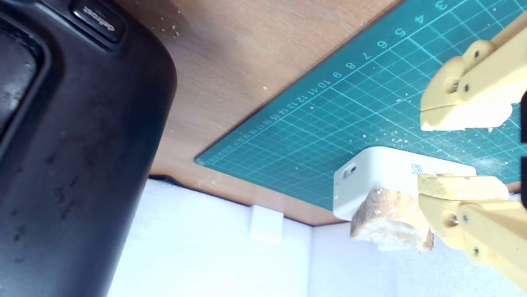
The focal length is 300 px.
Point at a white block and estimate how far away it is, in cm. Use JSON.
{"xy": [266, 218], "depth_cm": 65.8}
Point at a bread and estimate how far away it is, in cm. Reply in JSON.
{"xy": [388, 221], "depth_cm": 32.1}
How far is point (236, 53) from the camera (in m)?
0.265
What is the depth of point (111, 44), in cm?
18.1
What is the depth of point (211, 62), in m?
0.278
